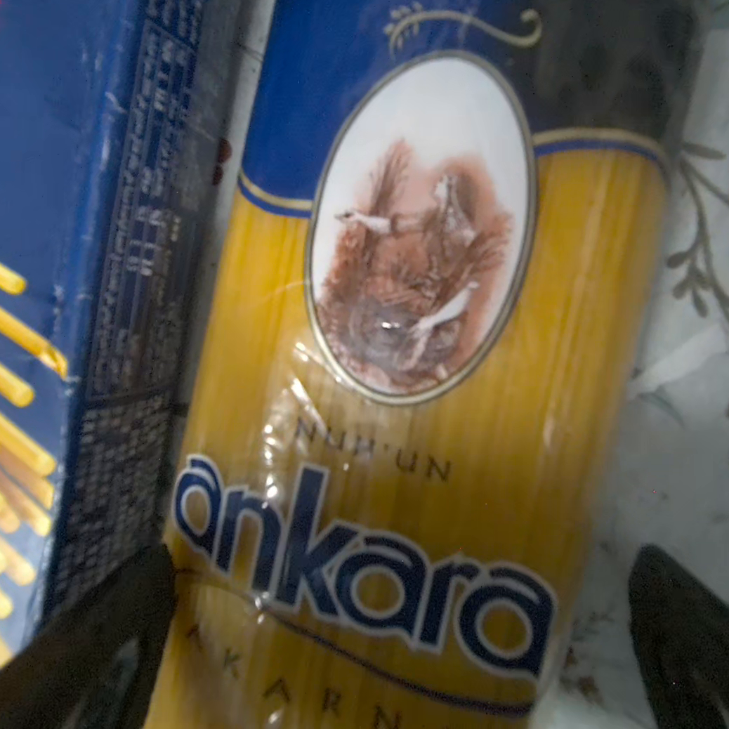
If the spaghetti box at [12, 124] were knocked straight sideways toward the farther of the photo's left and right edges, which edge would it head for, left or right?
Right
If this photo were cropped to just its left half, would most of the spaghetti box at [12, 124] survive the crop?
Yes
